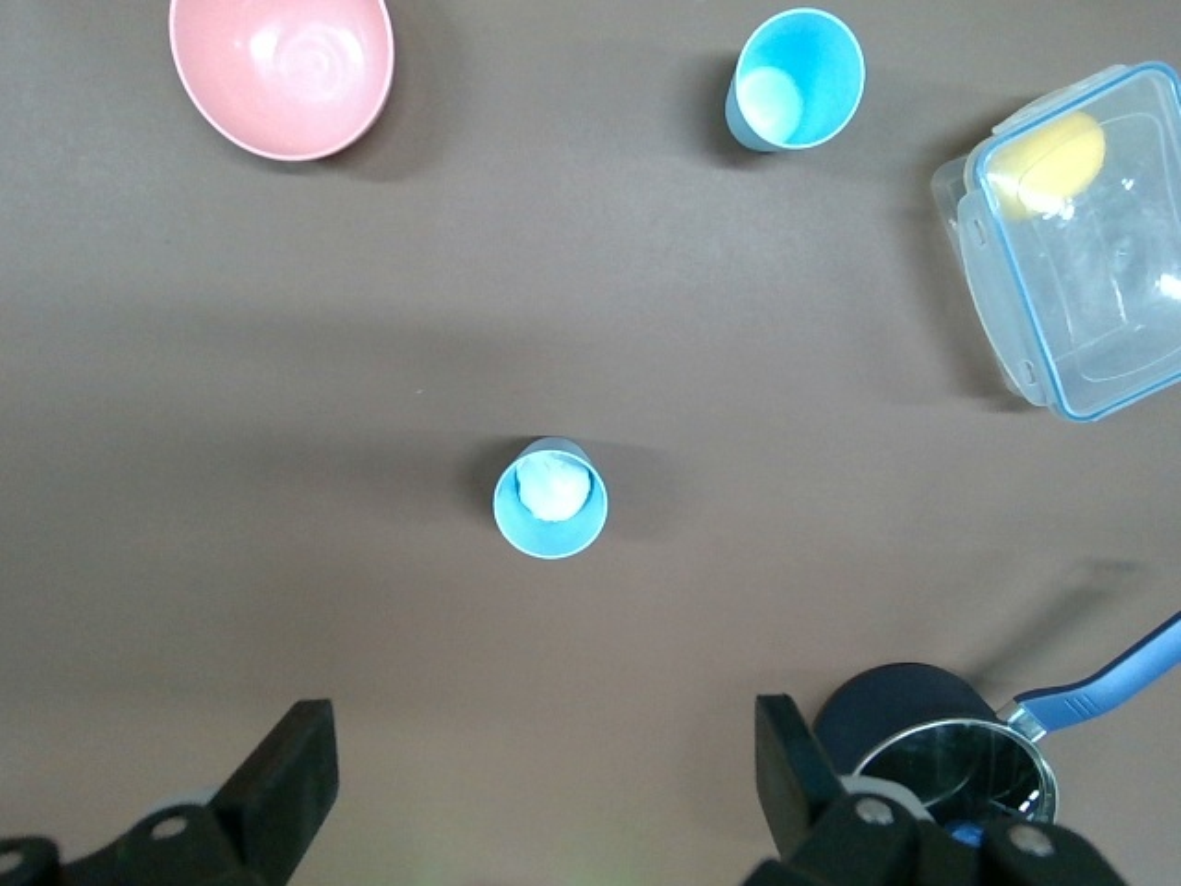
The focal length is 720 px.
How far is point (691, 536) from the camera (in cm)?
57.0
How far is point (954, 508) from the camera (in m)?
0.57
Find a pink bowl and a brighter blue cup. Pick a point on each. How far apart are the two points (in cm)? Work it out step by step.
Pink bowl: pixel (288, 78), depth ~ 46.9 cm
Brighter blue cup: pixel (798, 83), depth ~ 47.8 cm
Difference in the image plane ~ 34.0 cm
Depth difference = 47.8 - 46.9 = 0.9 cm
Total distance = sqrt(difference in the image plane**2 + depth difference**2) = sqrt(34.0**2 + 0.9**2) = 34.0 cm
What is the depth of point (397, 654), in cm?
59.3
